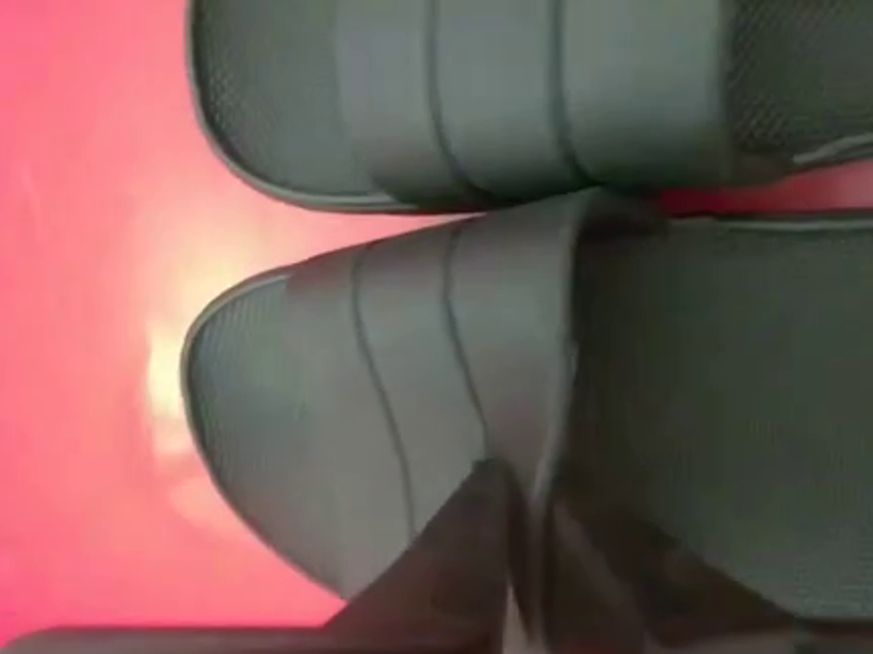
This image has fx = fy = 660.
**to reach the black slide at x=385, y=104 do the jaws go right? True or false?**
false

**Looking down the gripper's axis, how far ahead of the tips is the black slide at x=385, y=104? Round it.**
4 cm

